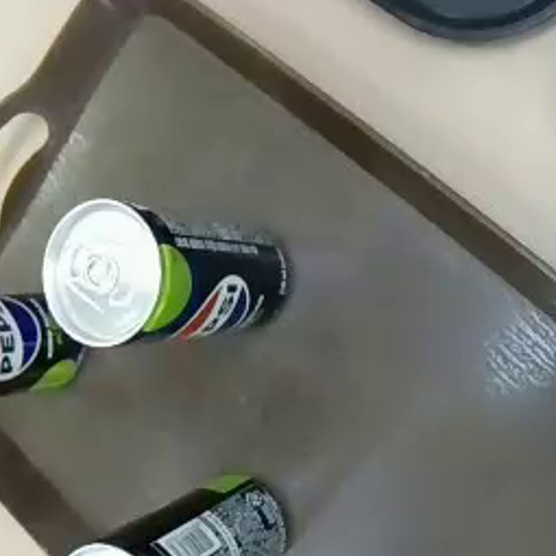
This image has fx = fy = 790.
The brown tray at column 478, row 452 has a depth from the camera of 355 millimeters.
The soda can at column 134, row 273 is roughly 42 millimeters across.
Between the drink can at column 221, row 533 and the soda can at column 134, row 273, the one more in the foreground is the soda can.
